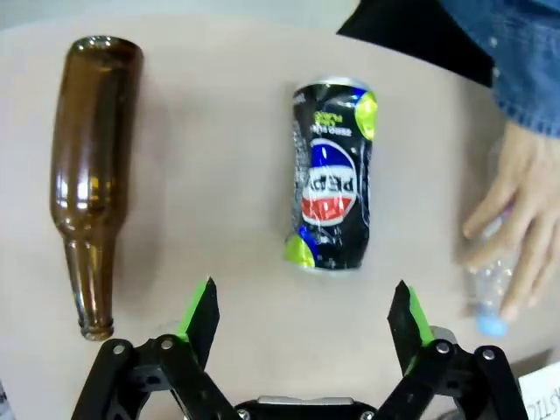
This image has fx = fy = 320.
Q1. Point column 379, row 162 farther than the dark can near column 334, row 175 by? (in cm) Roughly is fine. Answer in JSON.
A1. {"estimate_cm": 5}

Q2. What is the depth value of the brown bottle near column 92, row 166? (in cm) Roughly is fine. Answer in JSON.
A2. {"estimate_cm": 16}

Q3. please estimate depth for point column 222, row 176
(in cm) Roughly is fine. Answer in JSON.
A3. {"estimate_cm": 22}

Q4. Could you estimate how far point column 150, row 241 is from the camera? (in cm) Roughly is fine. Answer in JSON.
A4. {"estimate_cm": 22}

